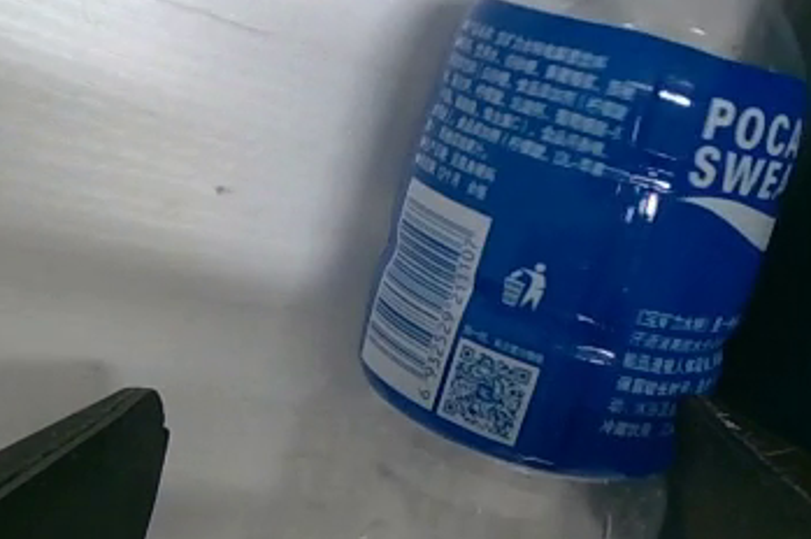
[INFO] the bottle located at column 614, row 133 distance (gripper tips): 2 inches
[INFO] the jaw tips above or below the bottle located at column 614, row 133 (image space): below
